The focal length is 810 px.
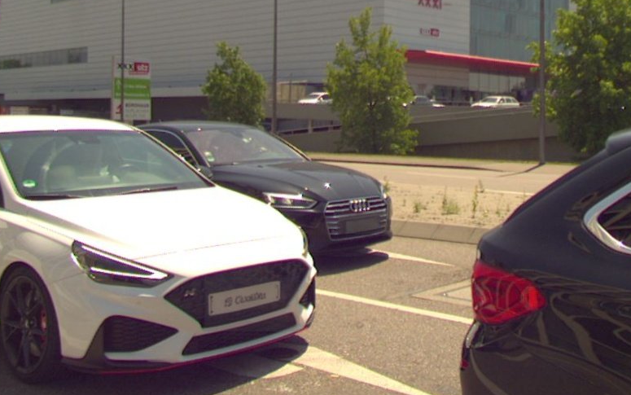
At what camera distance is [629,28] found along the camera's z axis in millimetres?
32839

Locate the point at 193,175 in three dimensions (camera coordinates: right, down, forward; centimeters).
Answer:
(-89, -16, 601)

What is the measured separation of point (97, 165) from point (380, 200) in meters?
2.98

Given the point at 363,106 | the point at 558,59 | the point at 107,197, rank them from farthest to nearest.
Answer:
the point at 363,106 → the point at 558,59 → the point at 107,197

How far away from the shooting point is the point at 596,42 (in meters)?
31.4

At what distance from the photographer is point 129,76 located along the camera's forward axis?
5605 centimetres

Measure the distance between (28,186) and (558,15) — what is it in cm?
3130

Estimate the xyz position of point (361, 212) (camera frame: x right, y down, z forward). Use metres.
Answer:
(0.45, 0.14, 7.78)

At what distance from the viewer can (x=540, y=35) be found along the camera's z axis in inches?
1176

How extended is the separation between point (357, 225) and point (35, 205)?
3.62 meters

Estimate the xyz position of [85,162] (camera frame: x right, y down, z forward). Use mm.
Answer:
(-1746, -263, 6259)

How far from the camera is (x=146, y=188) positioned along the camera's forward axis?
207 inches

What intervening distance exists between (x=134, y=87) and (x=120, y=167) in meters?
51.5

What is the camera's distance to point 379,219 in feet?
26.2

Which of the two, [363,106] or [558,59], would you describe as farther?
[363,106]

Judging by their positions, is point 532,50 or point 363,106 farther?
point 363,106

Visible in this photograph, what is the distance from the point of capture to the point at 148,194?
514 cm

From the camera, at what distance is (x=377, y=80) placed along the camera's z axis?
4133cm

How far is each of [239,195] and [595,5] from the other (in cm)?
3028

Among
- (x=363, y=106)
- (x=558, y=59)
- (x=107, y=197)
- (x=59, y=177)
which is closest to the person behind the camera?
(x=107, y=197)

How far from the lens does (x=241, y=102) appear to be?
167 feet

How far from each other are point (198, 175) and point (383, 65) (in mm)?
39147

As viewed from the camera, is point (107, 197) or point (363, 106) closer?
point (107, 197)
